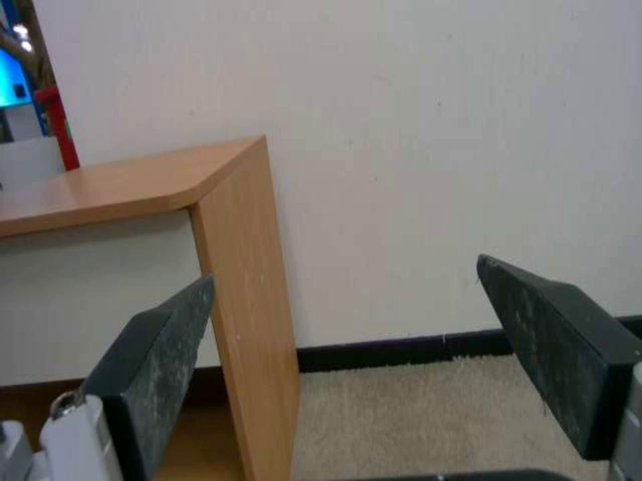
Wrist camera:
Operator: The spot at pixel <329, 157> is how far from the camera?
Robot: Close to 26.9 inches.
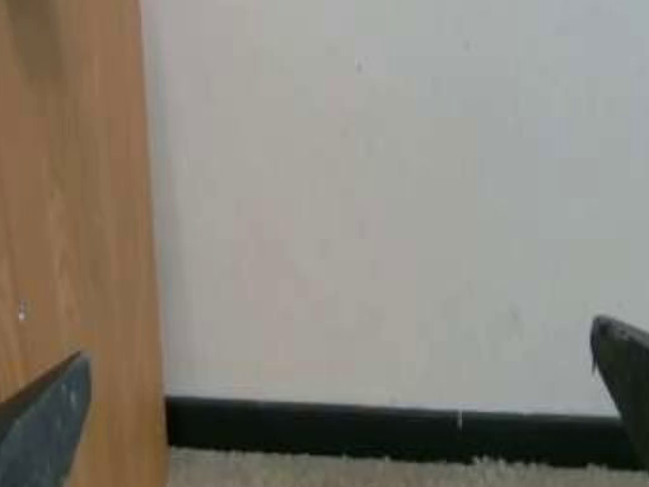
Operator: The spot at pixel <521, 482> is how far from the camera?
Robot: Close to 30.5 inches.
